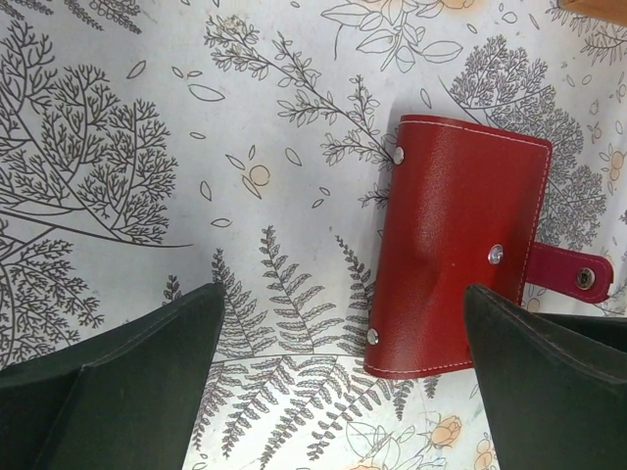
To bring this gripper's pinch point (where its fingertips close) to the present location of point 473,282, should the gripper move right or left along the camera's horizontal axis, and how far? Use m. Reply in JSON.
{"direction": "right", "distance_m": 0.057}

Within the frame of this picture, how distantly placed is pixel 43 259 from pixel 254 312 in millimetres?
69

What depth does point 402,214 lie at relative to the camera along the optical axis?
0.525ft

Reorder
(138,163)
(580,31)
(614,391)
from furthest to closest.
1. (580,31)
2. (138,163)
3. (614,391)

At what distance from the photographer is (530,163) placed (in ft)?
0.561

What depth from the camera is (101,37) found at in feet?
0.425

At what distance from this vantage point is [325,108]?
0.515 ft

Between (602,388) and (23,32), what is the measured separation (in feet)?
0.531

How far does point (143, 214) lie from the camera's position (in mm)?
142

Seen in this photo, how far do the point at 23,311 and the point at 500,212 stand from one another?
0.567 ft

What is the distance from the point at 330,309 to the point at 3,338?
10.8cm

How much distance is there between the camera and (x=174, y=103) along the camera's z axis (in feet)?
0.457

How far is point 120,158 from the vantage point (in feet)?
0.448

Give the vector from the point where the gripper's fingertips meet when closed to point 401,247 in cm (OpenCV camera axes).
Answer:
(2.3, -1.6, 1.3)

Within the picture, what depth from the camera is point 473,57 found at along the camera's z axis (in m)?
0.176

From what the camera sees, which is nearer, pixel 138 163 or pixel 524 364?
pixel 524 364

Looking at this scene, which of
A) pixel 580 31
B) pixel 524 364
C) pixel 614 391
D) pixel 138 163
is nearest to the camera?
pixel 614 391

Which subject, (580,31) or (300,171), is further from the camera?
(580,31)

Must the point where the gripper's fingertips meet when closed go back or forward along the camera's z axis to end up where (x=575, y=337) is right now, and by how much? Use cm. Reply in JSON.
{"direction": "back", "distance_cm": 5.9}

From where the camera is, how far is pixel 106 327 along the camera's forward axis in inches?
5.66

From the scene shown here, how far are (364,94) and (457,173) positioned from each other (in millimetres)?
47

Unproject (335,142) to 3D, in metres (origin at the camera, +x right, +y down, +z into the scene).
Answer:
(0.009, -0.035, 0.161)

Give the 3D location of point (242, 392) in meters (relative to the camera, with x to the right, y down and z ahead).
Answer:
(-0.027, 0.061, 0.165)

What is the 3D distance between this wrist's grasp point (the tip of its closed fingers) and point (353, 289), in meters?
0.027

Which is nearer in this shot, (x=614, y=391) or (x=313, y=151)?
(x=614, y=391)

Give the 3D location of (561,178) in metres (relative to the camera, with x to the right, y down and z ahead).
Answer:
(0.129, -0.029, 0.208)

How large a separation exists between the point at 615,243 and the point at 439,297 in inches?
5.81
